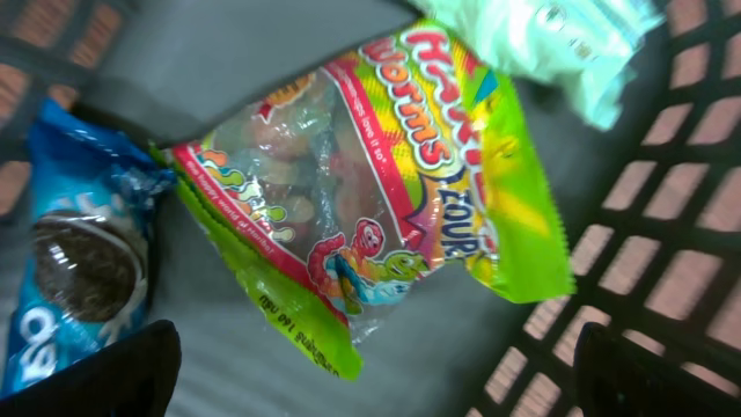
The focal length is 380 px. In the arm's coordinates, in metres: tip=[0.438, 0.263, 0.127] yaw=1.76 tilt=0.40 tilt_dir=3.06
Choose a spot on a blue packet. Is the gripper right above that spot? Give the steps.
Blue packet: pixel (98, 180)
Going straight down, the gripper lands at: (351, 272)
Error right in the picture: about -0.100 m
Error up in the picture: about 0.040 m
Picture right, in the arm's axes = (cos(yaw), sin(yaw)) = (cos(1.76), sin(1.76)) = (-0.188, 0.982)
Picture up, in the arm's axes = (-sin(yaw), cos(yaw)) = (-0.982, -0.188)
Move = error right * picture right + error up * picture up = -0.100 * (-0.188, 0.982) + 0.040 * (-0.982, -0.188) = (-0.020, -0.106) m
Target = tip + move = (0.438, 0.263) + (-0.020, -0.106) = (0.418, 0.157) m
Distance to move = sqrt((-0.020)^2 + (-0.106)^2) = 0.108 m
Lined up (within 0.02 m)? 0.108 >= 0.02, so no
